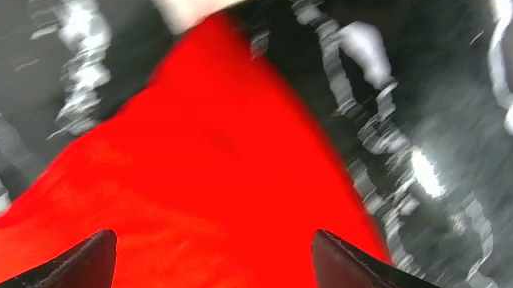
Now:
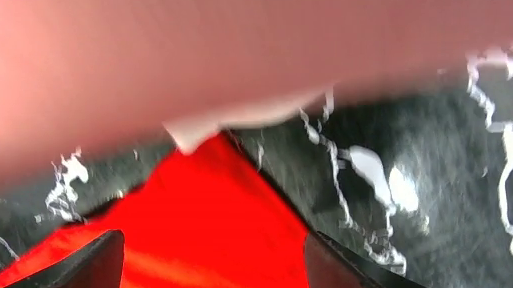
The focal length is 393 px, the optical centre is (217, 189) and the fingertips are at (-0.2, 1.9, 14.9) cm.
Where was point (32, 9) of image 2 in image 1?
out of view
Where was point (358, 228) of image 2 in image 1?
[350, 115]
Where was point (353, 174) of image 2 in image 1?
[344, 55]
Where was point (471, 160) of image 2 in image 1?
[460, 25]
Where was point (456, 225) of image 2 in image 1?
[450, 100]
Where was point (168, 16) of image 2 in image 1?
out of view
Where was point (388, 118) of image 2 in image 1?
out of view
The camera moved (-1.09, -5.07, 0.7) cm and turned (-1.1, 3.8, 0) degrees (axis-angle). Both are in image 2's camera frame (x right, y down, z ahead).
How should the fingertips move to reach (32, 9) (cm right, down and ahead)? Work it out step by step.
Same point in image 1: out of view, so can't triangulate
Depth ≈ 14.9 cm
Right of the camera = (x - centre x) * depth / focal length = (32 - 217) * 14.9 / 393 = -7.0 cm
Down from the camera = (y - centre y) * depth / focal length = (9 - 189) * 14.9 / 393 = -6.8 cm
From the fingertips = (right, down, depth) - fingertips = (-7.0, -6.8, 14.9) - (-0.2, 1.9, 14.9) = (-6.8, -8.7, 0.0) cm
Would the fingertips close on that exact spot? no
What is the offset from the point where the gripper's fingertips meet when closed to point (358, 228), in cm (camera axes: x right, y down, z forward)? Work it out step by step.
Same point in image 1: (350, 115)
Lens distortion: small
Without the rotation = (350, 115) rotated by (1.1, -3.8, 0) degrees = (322, 109)
Shift in y = 109 - 228 = -119 px
Pixels from centre = 109 - 189 = -80 px
Depth = (focal length * move down - pixels from centre * move ahead) / shift = (393 * (-5.07) - (-80) * 0.7) / (-119) = (-1992.51 - (-56)) / (-119) = -1936.51 / (-119) = 16.3 cm
Right of the camera = (x - centre x) * depth / focal length = (358 - 217) * 16.3 / 393 = 5.8 cm
Down from the camera = (y - centre y) * depth / focal length = (228 - 189) * 16.3 / 393 = 1.6 cm
From the fingertips = (right, down, depth) - fingertips = (5.8, 1.6, 16.3) - (-0.2, 1.9, 14.9) = (6.0, -0.3, 1.4) cm
Would the fingertips close on that exact spot? no
